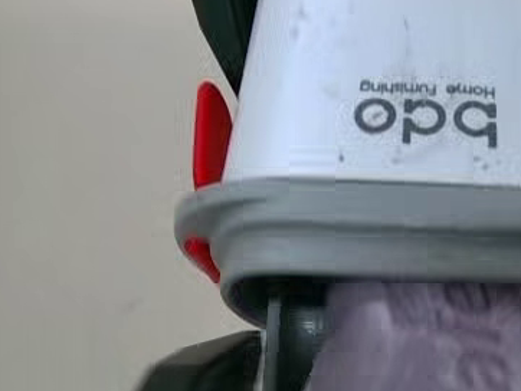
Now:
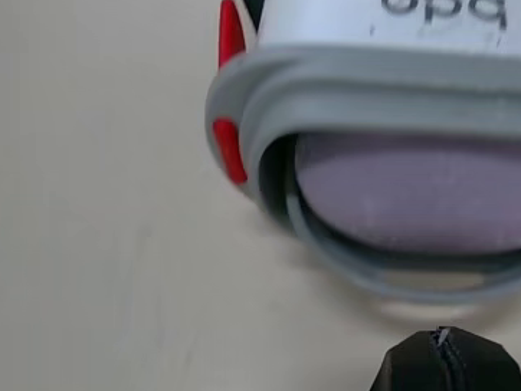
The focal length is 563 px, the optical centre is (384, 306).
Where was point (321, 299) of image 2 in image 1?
hidden
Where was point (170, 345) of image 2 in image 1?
out of view
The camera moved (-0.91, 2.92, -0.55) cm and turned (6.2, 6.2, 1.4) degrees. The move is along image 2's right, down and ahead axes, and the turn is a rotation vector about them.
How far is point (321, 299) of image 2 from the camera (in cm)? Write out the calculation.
In image 1: hidden, so can't triangulate
Depth ≈ 12.4 cm
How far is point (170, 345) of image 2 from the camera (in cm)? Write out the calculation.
In image 1: out of view, so can't triangulate
Depth ≈ 12.0 cm
